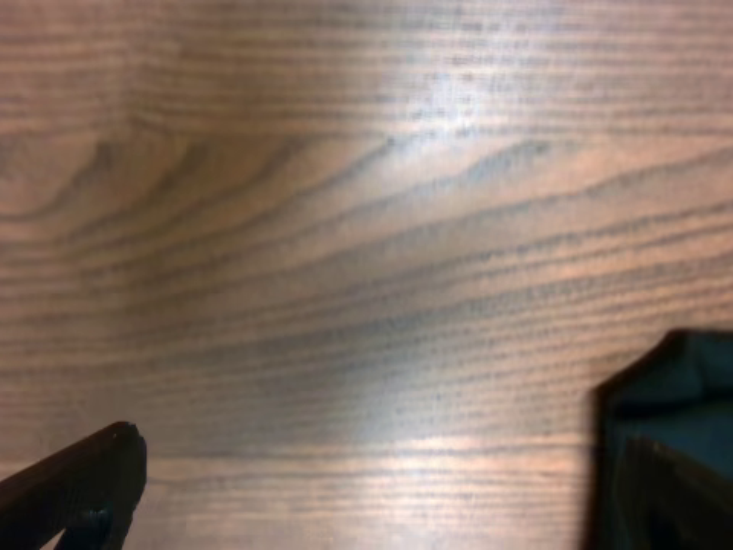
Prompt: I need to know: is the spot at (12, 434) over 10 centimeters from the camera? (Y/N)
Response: Y

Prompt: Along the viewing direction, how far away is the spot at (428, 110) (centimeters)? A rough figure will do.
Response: 17 centimeters

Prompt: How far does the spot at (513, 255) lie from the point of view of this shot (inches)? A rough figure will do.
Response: 7 inches

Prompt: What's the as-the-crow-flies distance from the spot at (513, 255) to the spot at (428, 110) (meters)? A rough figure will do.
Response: 0.06 meters

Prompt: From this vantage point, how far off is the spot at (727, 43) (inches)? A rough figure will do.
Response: 6 inches

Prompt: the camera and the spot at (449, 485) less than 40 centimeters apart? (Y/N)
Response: Y

